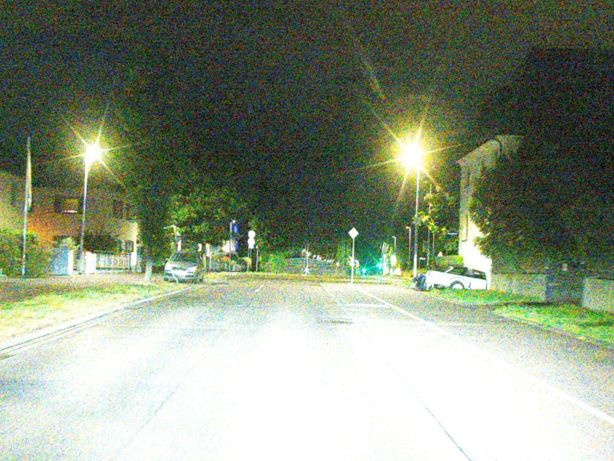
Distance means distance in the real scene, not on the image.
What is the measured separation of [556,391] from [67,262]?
34128 mm

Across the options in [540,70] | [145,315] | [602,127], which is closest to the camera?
[145,315]

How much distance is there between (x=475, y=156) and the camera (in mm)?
45000

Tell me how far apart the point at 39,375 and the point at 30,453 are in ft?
12.8

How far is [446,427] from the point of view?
746cm

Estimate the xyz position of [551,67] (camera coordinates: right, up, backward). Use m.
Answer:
(12.84, 8.15, -43.48)

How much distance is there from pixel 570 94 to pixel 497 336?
1121 inches

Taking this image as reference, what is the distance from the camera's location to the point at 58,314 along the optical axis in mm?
16153

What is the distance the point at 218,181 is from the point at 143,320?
30.7 metres

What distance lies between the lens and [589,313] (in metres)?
21.2

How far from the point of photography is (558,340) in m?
15.4

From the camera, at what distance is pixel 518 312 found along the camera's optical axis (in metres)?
21.4

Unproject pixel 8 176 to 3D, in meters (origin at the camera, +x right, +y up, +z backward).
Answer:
(-17.71, 3.07, -48.88)

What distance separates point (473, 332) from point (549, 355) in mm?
3718

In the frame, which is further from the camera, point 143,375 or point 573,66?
point 573,66

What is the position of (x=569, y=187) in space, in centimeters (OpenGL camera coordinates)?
(837, 129, -2628)

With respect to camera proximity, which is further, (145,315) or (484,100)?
(484,100)

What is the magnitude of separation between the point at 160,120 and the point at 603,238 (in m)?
15.5

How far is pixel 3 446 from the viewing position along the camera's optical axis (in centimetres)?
641

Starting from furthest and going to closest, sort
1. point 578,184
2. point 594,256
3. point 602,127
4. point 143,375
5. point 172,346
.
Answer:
point 602,127 → point 578,184 → point 594,256 → point 172,346 → point 143,375

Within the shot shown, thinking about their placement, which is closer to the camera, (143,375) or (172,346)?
(143,375)

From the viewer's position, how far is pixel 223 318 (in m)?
18.9

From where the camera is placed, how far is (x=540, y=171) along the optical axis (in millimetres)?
27314
